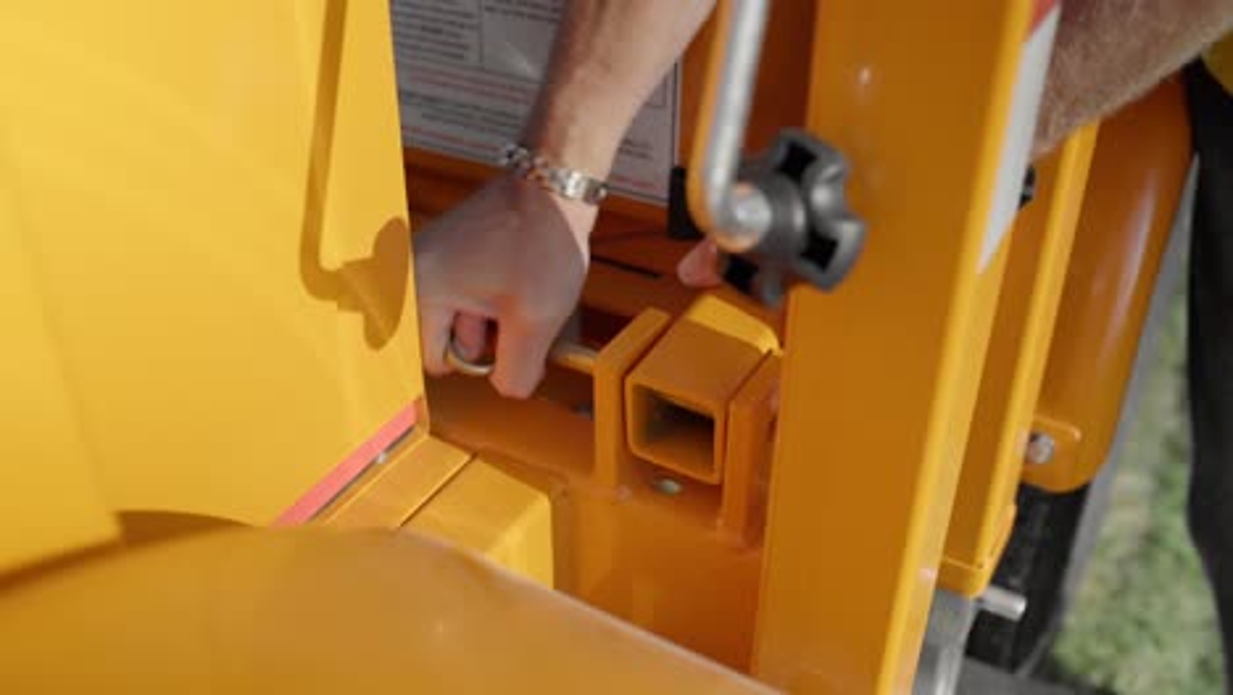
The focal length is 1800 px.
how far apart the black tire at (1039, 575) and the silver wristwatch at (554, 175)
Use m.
0.69 m
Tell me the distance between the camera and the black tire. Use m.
1.53 m
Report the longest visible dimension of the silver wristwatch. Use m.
0.06 m
